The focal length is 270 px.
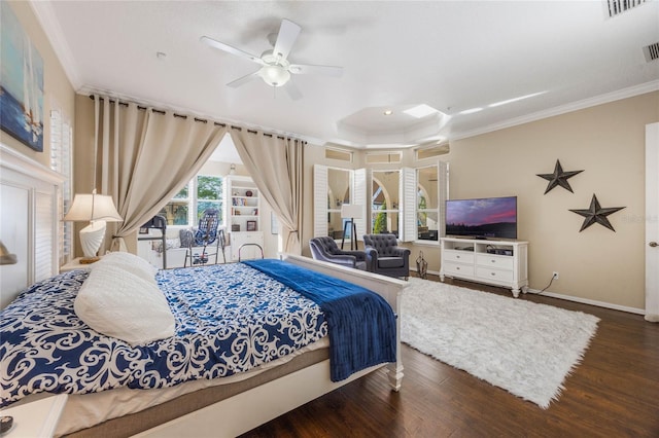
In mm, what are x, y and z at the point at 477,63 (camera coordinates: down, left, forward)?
(-1606, -1521, 2754)

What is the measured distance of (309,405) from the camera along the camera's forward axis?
5.82 feet

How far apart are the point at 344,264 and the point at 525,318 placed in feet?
7.79

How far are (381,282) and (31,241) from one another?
2.27m

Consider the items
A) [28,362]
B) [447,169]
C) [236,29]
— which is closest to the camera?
[28,362]

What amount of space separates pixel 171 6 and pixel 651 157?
516 cm

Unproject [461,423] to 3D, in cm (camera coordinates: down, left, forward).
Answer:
(123, -80, 161)

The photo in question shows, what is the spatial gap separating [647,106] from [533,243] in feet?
6.85

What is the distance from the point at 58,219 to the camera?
217 centimetres

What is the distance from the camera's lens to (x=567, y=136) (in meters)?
3.84

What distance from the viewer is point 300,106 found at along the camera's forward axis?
148 inches

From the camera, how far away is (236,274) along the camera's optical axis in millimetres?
2580

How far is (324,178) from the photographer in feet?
17.7

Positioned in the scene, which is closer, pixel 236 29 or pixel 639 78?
pixel 236 29

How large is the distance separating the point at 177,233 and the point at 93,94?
12.9ft

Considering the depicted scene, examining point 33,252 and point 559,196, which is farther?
point 559,196

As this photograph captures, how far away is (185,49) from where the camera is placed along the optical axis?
2.49 m

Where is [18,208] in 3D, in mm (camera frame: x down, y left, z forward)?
(-59, 1688, 1449)

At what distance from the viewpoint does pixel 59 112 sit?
2.49m

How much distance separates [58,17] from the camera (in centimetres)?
209

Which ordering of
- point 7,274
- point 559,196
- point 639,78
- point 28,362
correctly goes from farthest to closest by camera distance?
point 559,196, point 639,78, point 7,274, point 28,362

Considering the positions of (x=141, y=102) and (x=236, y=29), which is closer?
(x=236, y=29)

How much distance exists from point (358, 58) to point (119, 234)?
352 cm
